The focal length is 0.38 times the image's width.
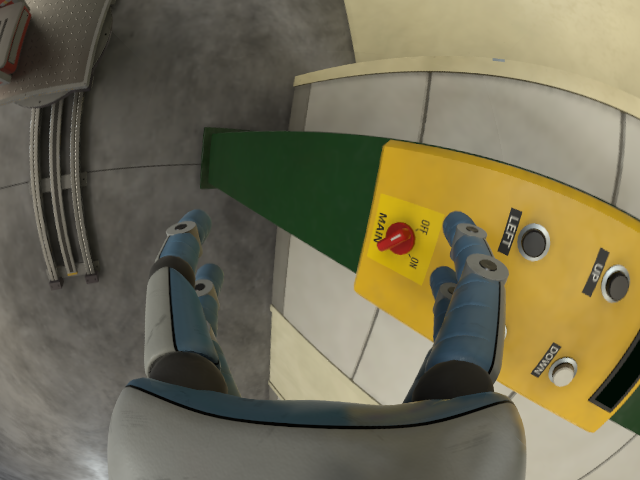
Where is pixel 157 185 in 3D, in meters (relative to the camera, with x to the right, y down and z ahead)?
(-0.742, -0.249, 0.909)

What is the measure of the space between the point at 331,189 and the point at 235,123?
2.905 feet

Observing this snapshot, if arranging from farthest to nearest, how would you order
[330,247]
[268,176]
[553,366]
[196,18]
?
[196,18] → [268,176] → [330,247] → [553,366]

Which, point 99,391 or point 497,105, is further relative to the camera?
point 99,391

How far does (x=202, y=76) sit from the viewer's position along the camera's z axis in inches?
32.92

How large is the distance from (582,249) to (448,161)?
6.34 inches

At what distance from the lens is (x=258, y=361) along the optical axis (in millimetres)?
1803

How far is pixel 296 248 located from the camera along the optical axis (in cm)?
133.2

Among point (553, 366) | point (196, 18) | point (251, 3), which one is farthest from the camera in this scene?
point (251, 3)

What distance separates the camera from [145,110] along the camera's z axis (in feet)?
2.424

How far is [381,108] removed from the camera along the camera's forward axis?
31.53 inches

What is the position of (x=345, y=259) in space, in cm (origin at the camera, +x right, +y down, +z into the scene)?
(4.7, 3.6, 44.2)

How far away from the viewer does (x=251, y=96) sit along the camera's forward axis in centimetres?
103.5

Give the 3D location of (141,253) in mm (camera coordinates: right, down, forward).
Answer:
(-872, 66, 954)

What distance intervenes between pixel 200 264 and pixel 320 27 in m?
1.573

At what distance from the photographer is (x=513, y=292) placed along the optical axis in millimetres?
176

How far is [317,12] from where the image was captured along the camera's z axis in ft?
3.282

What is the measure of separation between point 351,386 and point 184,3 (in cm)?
208.7

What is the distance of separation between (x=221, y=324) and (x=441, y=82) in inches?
67.37

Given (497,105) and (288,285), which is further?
(288,285)

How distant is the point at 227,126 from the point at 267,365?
187.8 cm

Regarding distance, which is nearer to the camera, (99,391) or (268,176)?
(268,176)

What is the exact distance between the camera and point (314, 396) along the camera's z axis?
1.437 metres
